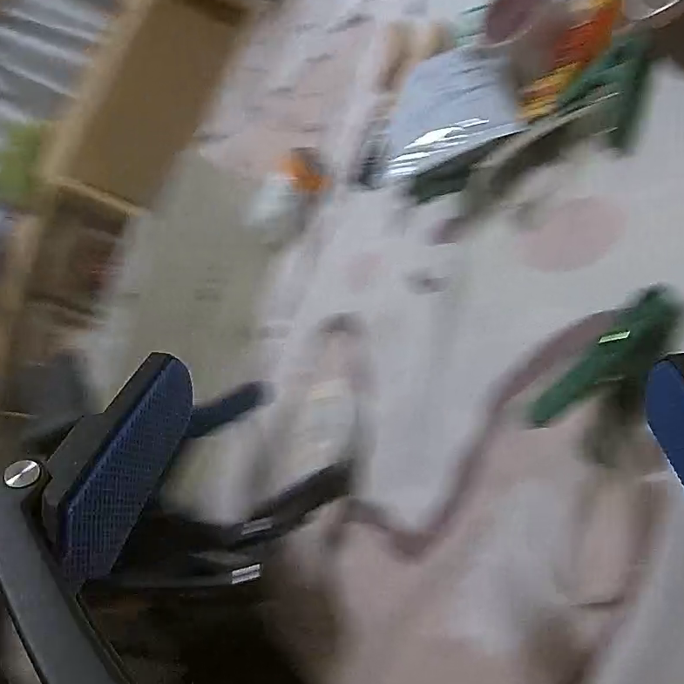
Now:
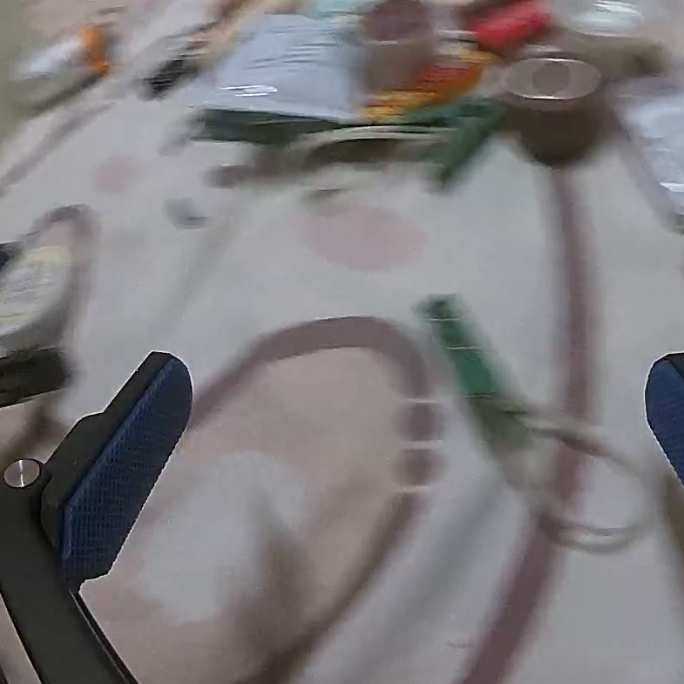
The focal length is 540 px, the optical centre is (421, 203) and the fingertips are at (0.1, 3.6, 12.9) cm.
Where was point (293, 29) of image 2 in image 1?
[432, 71]
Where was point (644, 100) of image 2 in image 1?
out of view
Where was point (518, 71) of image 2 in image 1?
out of view
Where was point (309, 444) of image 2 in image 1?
[566, 459]
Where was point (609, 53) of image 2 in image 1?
out of view
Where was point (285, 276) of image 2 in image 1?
[516, 303]
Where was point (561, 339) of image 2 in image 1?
out of view
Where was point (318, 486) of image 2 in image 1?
[575, 498]
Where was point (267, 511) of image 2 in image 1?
[542, 535]
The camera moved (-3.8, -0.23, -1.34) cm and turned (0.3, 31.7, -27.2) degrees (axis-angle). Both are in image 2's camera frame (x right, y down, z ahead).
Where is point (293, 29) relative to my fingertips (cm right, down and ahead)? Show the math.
Same point in image 1: (432, 71)
Lens distortion: too large to triangulate
Depth by eye ≈ 25.1 cm
Right of the camera ≈ -6.3 cm
Down from the camera ≈ -8.6 cm
Offset = (right, down, depth) - fingertips = (-6.3, -8.6, 25.1) - (0.1, 3.6, 12.9) = (-6.4, -12.2, 12.2) cm
Between the fingers? no
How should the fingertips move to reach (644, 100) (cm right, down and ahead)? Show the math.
Same point in image 1: out of view, so can't triangulate
Depth by eye ≈ 21.0 cm
Right of the camera ≈ 9.4 cm
Down from the camera ≈ -4.3 cm
Offset = (right, down, depth) - fingertips = (9.4, -4.3, 21.0) - (0.1, 3.6, 12.9) = (9.3, -7.9, 8.1) cm
Between the fingers? no
